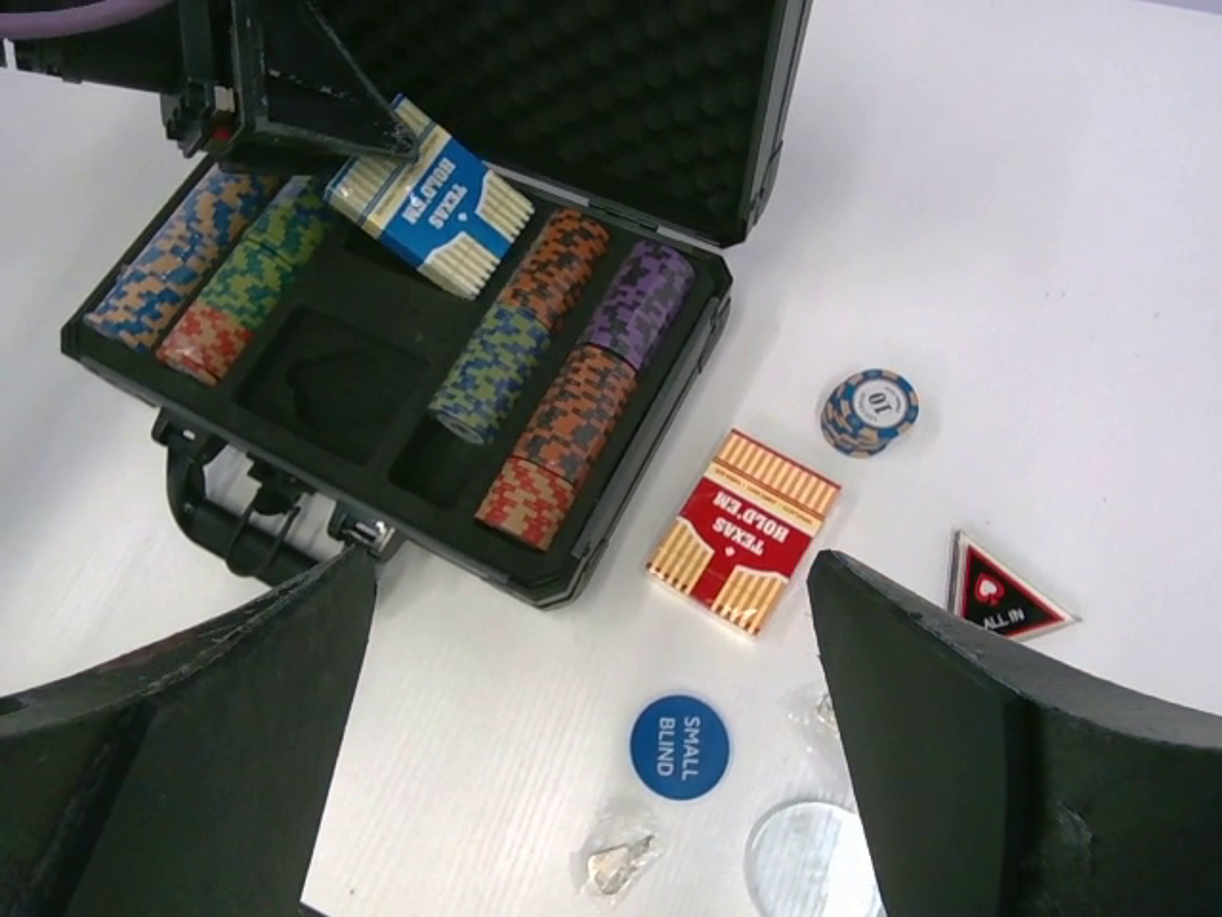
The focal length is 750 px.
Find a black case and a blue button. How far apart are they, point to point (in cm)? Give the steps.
Black case: at (642, 109), depth ~ 37.5 cm
Blue button: at (680, 740), depth ~ 36.6 cm
Gap in the image plane ~ 31.4 cm
Depth gap = 37.5 - 36.6 = 0.9 cm
Distance = sqrt(gap in the image plane**2 + depth gap**2) = sqrt(31.4**2 + 0.9**2) = 31.4 cm
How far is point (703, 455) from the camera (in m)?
0.419
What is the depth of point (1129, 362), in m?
0.416
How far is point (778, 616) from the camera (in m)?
0.384
